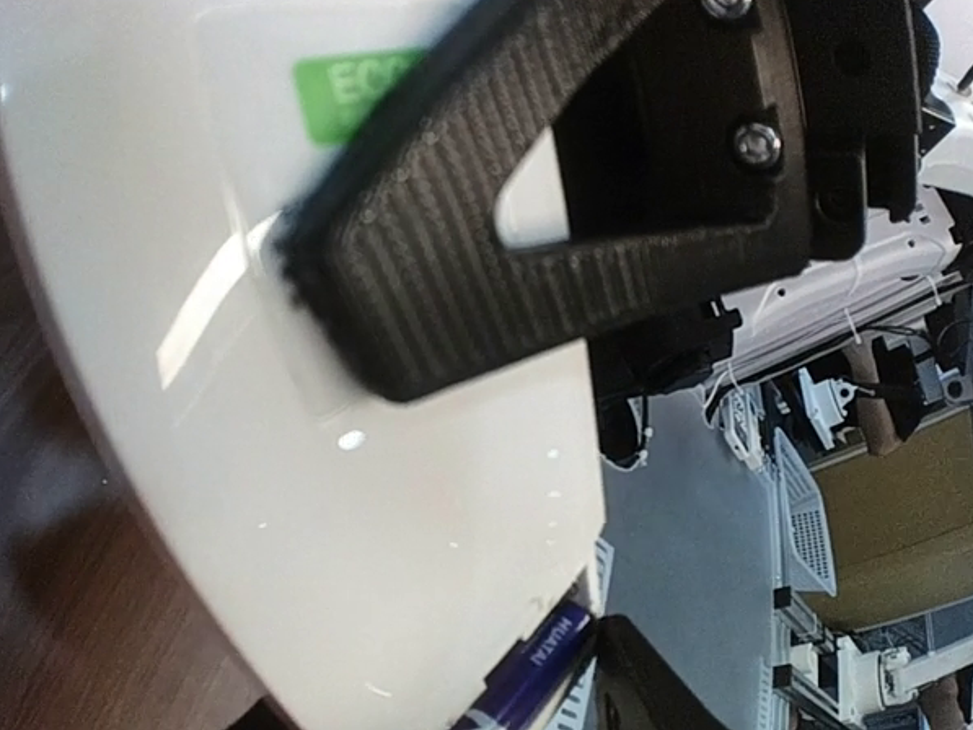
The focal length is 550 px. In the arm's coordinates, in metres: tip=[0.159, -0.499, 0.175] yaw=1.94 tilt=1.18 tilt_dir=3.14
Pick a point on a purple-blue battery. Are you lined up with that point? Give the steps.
Purple-blue battery: pixel (533, 670)
Spot straight below the gripper: (479, 641)
Offset right in the picture ≈ -0.006 m (measured parallel to the ground, though from here the point appears right of the landing spot)
Offset up in the picture ≈ -0.006 m
Picture right, in the arm's axes = (cos(yaw), sin(yaw)) = (cos(1.94), sin(1.94)) = (-0.361, 0.933)
Picture up, in the arm's axes = (-sin(yaw), cos(yaw)) = (-0.933, -0.361)
Move = offset right × picture right + offset up × picture up = -0.006 × (-0.361, 0.933) + (-0.006) × (-0.933, -0.361) = (0.008, -0.003) m
Goal = tip + move = (0.159, -0.499) + (0.008, -0.003) = (0.167, -0.502) m
Length of the move = √(0.008² + (-0.003)²) = 0.009 m
Lined up (within 0.02 m)? 0.009 < 0.02, so yes
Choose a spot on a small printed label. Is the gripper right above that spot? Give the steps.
Small printed label: pixel (341, 88)
Spot straight below the gripper: (479, 641)
Offset right in the picture ≈ -0.068 m
Offset up in the picture ≈ 0.024 m
Picture right, in the arm's axes = (cos(yaw), sin(yaw)) = (cos(1.94), sin(1.94)) = (-0.361, 0.933)
Picture up, in the arm's axes = (-sin(yaw), cos(yaw)) = (-0.933, -0.361)
Move = offset right × picture right + offset up × picture up = -0.068 × (-0.361, 0.933) + 0.024 × (-0.933, -0.361) = (0.002, -0.072) m
Goal = tip + move = (0.159, -0.499) + (0.002, -0.072) = (0.161, -0.571) m
Length of the move = √(0.002² + (-0.072)²) = 0.072 m
Lined up (within 0.02 m)? 0.072 ≥ 0.02, so no
